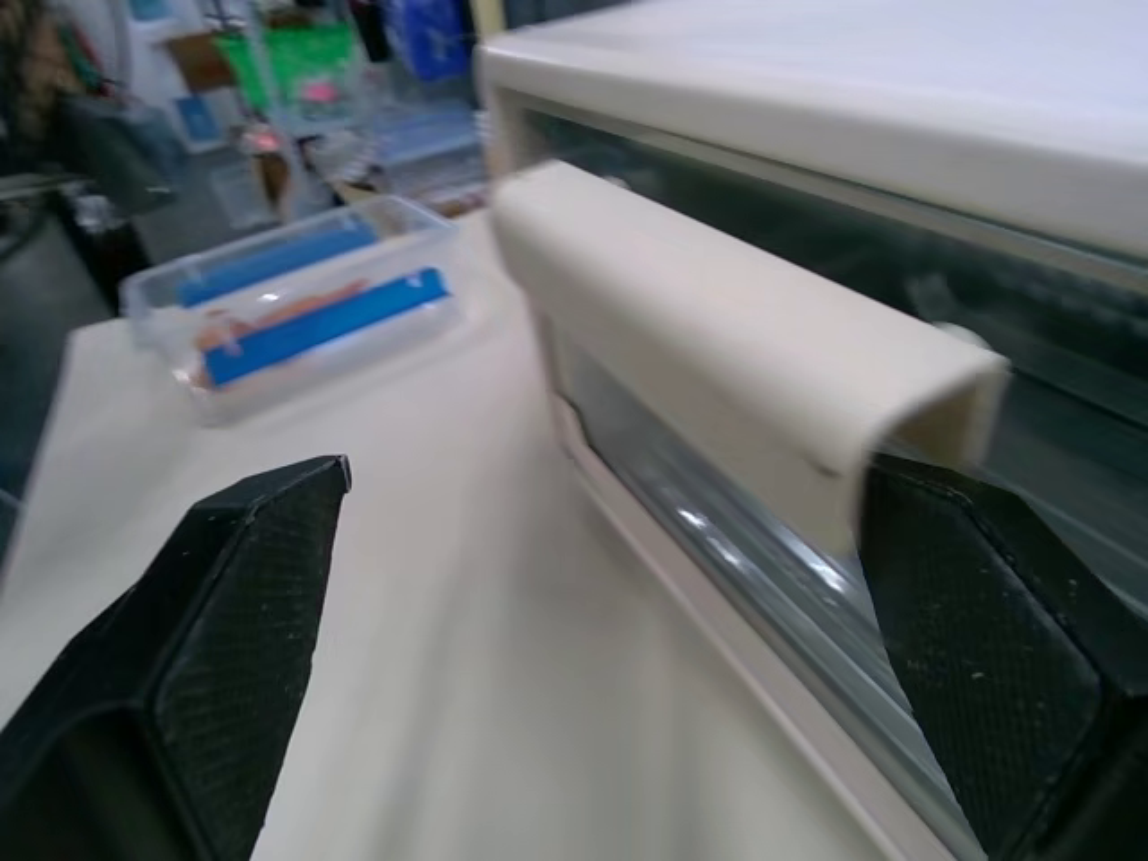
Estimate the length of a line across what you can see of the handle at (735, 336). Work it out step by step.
True span ≈ 3.3 cm
Edges: (690, 443), (771, 255)
Apparent span = √((771 − 690)² + (443 − 255)²) = 205 px
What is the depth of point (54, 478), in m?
0.407
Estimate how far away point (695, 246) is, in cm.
12.6
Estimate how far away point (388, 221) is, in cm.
53.8
